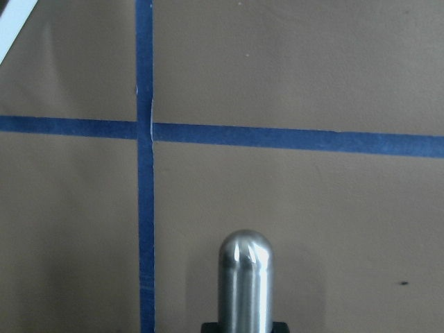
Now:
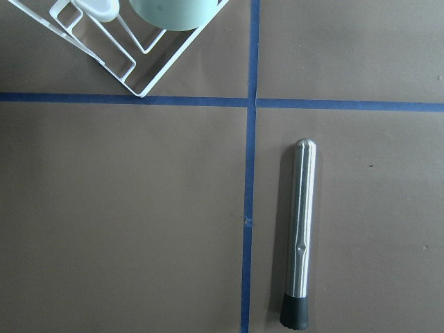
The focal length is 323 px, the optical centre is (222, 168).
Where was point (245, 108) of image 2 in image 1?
[134, 142]
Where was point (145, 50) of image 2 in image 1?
out of view
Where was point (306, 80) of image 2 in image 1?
[256, 83]
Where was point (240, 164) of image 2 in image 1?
[128, 246]
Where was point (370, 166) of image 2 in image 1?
[404, 283]
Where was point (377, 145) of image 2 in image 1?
[423, 240]
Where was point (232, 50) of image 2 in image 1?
[105, 22]
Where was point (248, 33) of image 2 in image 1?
out of view
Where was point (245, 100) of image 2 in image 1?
[132, 125]
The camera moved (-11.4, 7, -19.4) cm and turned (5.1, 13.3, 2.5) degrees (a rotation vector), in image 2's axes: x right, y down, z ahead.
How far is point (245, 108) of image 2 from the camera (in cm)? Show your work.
Match in image 1: (134, 142)
Lens distortion: small
With the camera's turn undone = (134, 142) rotated by (-5.1, -13.3, -2.5) degrees = (46, 176)
Parallax in x = 46 - 245 = -199 px
Pixels from centre = 46 - 222 = -176 px
Depth = (focal length * move right - pixels from centre * move ahead) / parallax = (323 * (-11.4) - (-176) * (-19.4)) / (-199) = (-3682.2 - 3414.4) / (-199) = -7096.6 / (-199) = 35.7 cm
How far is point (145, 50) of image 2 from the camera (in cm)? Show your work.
Match in image 1: out of view, so can't triangulate
Depth: about 34.5 cm
